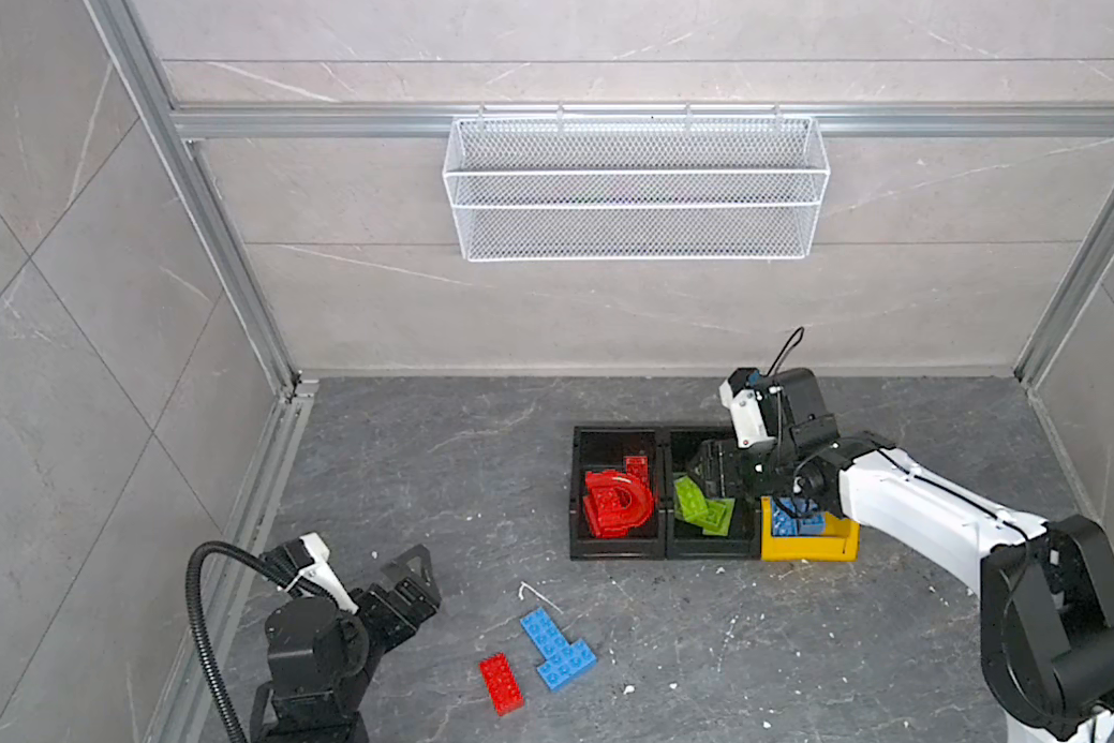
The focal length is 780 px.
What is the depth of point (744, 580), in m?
1.001
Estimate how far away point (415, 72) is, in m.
0.906
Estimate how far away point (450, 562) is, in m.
1.021
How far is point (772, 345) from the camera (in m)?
1.231
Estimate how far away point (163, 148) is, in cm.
93.5
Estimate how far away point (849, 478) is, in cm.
68.9
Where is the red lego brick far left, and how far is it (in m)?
(503, 686), 0.894 m
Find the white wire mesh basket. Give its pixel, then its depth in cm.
(725, 195), 90.3 cm
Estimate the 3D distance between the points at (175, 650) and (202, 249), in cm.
52.6
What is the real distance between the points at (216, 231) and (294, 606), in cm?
61.5
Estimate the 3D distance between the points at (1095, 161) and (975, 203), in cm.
14.5
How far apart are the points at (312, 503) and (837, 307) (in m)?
0.814
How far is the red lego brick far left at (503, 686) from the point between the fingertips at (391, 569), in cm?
18.8
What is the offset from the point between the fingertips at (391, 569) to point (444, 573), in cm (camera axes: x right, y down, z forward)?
2.0, 3.1, 16.4
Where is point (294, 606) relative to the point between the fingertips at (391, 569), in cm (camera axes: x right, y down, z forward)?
-2.5, -0.1, -19.2
